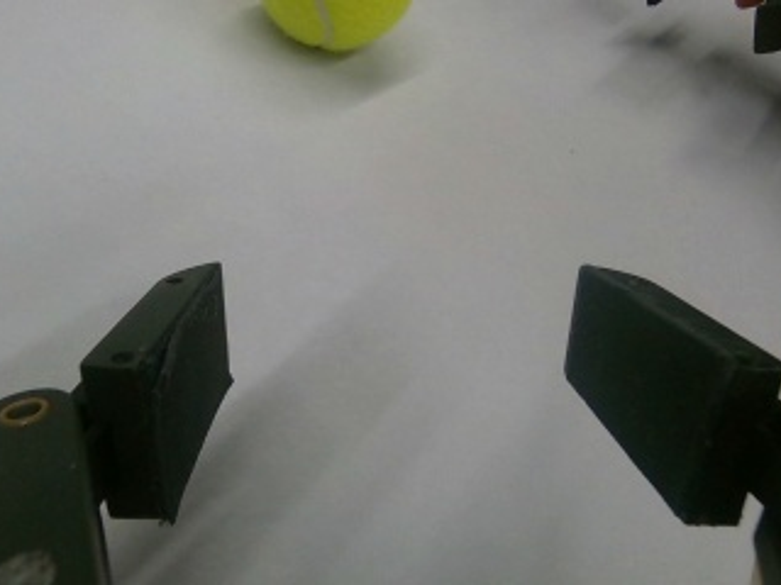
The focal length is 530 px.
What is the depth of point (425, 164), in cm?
20.4
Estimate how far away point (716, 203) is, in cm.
24.6
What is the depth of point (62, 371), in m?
0.125
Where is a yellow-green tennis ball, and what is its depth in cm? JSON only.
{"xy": [335, 25], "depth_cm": 19.7}
